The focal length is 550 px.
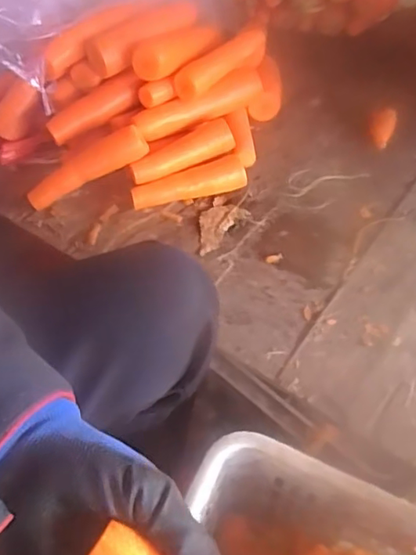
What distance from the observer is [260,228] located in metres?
0.681

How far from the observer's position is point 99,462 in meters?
0.294

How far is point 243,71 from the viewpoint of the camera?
73.1 centimetres

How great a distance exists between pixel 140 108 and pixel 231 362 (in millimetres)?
353

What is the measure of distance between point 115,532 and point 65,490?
0.037m

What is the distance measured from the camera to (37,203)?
0.692 m

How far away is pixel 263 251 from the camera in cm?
66.1

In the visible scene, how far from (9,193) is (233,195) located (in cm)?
29.7

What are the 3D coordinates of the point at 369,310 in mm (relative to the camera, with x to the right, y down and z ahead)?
(165, 33, 613)

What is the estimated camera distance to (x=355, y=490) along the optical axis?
0.516 metres

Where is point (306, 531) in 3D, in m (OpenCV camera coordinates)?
(0.100, 0.272, 0.620)

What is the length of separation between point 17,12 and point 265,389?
1.789ft

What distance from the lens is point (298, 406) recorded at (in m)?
0.562

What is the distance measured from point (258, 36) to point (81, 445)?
638mm

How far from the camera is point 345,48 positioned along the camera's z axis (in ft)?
2.971

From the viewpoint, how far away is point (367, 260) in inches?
25.71

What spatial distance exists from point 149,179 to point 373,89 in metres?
0.382

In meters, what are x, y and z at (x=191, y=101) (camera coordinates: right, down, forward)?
(-0.027, -0.229, 0.707)
